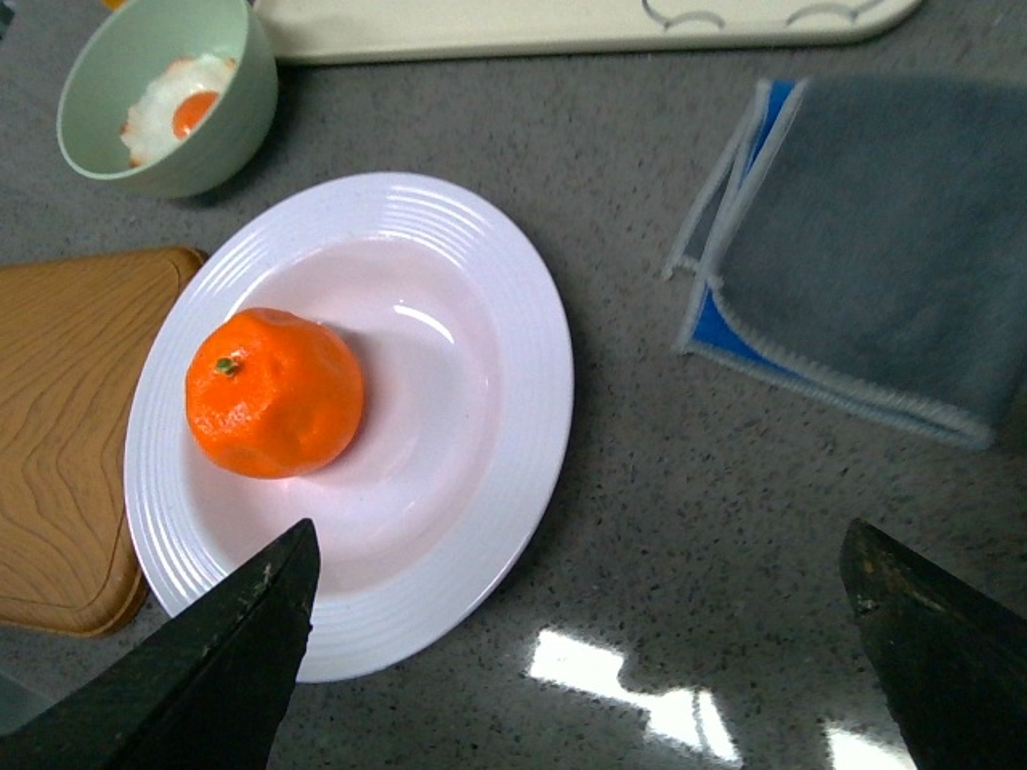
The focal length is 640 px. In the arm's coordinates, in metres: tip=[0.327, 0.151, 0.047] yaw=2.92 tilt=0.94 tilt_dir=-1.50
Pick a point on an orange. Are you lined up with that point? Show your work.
Orange: pixel (273, 380)
Where the gripper would land if lowered straight down: (686, 592)
Gap right in the image: about -0.144 m
Gap up in the image: about 0.076 m
Image right, in the arm's axes = (cos(yaw), sin(yaw)) = (cos(2.92), sin(2.92)) = (-0.976, 0.220)
Image up, in the arm's axes = (-sin(yaw), cos(yaw)) = (-0.220, -0.976)
Move = gap right * image right + gap up * image up = -0.144 * (-0.976, 0.220) + 0.076 * (-0.220, -0.976) = (0.124, -0.106) m
Goal = tip + move = (0.327, 0.151) + (0.124, -0.106) = (0.451, 0.045) m
Distance to move = sqrt(0.124^2 + (-0.106)^2) = 0.163 m
Lined up (within 0.02 m)? 0.163 >= 0.02, so no
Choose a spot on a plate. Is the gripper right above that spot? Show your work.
Plate: pixel (440, 295)
Where the gripper would land if lowered straight down: (686, 592)
Gap right in the image: about -0.099 m
Gap up in the image: about 0.130 m
Image right, in the arm's axes = (cos(yaw), sin(yaw)) = (cos(2.92), sin(2.92)) = (-0.976, 0.220)
Image up, in the arm's axes = (-sin(yaw), cos(yaw)) = (-0.220, -0.976)
Move = gap right * image right + gap up * image up = -0.099 * (-0.976, 0.220) + 0.130 * (-0.220, -0.976) = (0.068, -0.149) m
Goal = tip + move = (0.327, 0.151) + (0.068, -0.149) = (0.395, 0.002) m
Distance to move = sqrt(0.068^2 + (-0.149)^2) = 0.164 m
Lined up (within 0.02 m)? 0.164 >= 0.02, so no
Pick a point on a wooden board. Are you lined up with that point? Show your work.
Wooden board: pixel (81, 321)
Where the gripper would land if lowered straight down: (686, 592)
Gap right in the image: about -0.334 m
Gap up in the image: about 0.152 m
Image right, in the arm's axes = (cos(yaw), sin(yaw)) = (cos(2.92), sin(2.92)) = (-0.976, 0.220)
Image up, in the arm's axes = (-sin(yaw), cos(yaw)) = (-0.220, -0.976)
Move = gap right * image right + gap up * image up = -0.334 * (-0.976, 0.220) + 0.152 * (-0.220, -0.976) = (0.293, -0.222) m
Goal = tip + move = (0.327, 0.151) + (0.293, -0.222) = (0.620, -0.071) m
Distance to move = sqrt(0.293^2 + (-0.222)^2) = 0.368 m
Lined up (within 0.02 m)? 0.368 >= 0.02, so no
